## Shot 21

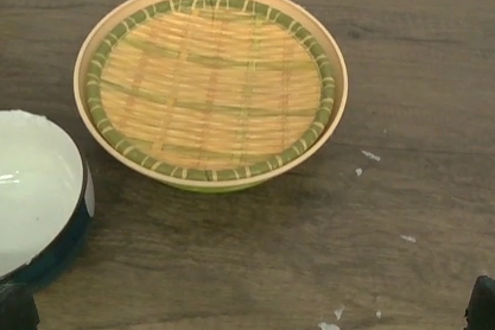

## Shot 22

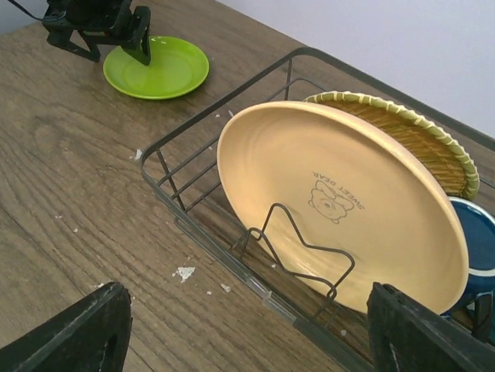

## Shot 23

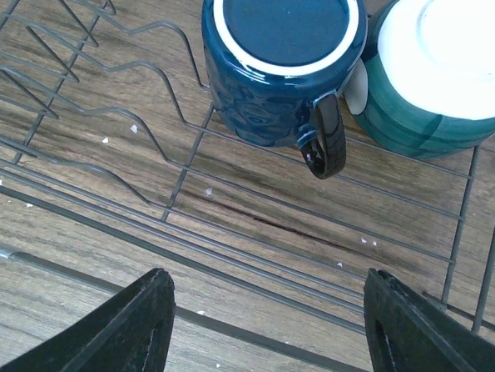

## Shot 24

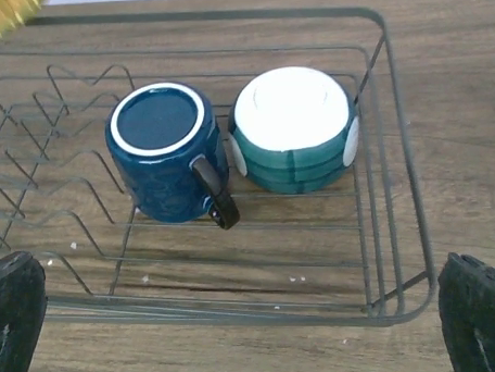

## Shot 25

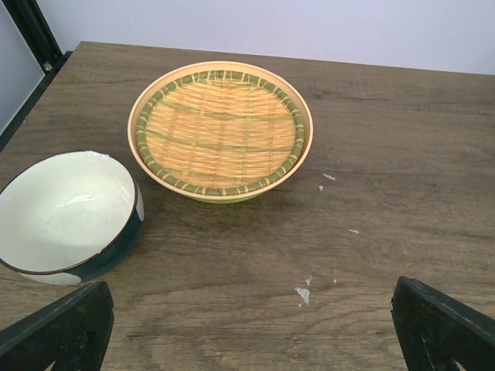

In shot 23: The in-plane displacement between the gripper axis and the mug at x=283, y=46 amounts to 0.6 cm right and 6.0 cm up.
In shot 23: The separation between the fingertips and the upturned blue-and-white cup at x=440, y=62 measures 15.4 cm.
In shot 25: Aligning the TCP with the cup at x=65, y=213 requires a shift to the left.
